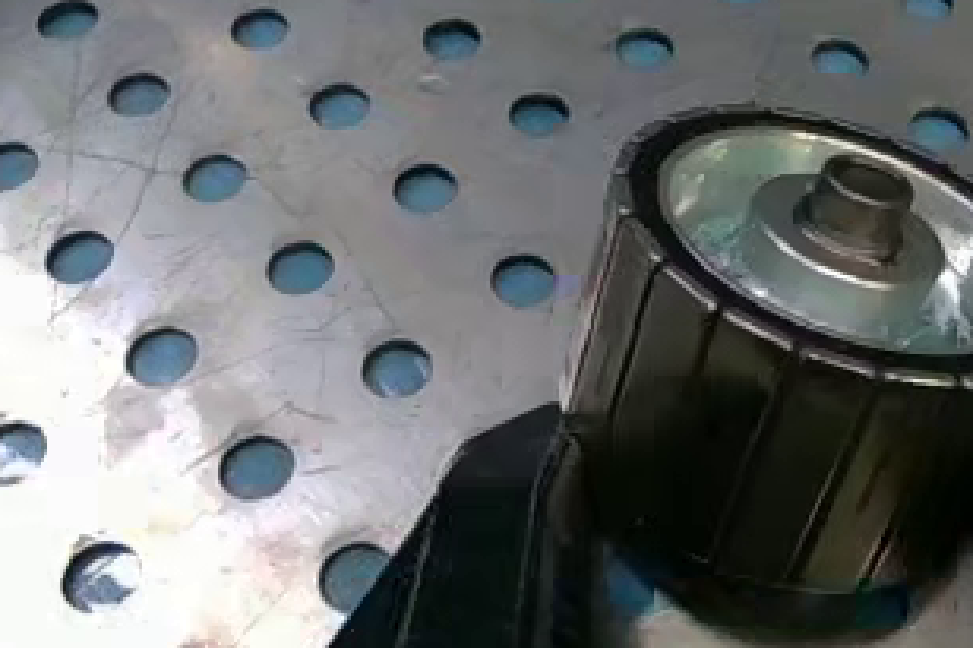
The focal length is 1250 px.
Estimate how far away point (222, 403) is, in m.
0.11
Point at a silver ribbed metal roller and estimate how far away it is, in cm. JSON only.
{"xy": [826, 324], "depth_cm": 8.6}
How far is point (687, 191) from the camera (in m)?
0.09
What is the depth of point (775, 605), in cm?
10.4
